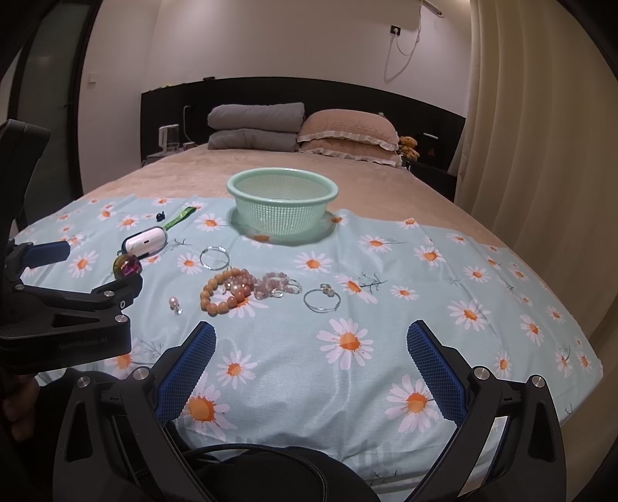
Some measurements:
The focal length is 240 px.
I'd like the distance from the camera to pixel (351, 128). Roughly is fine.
about 1.35 m
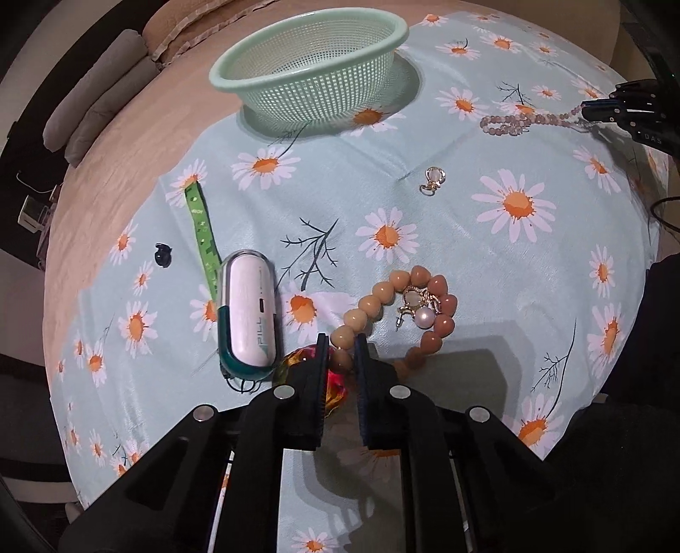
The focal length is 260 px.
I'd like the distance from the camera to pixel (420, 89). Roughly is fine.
about 0.21 m
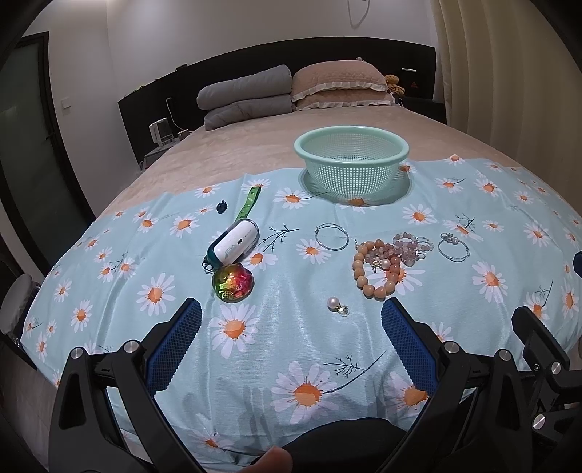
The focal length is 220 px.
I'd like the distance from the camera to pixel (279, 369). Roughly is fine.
about 0.17 m
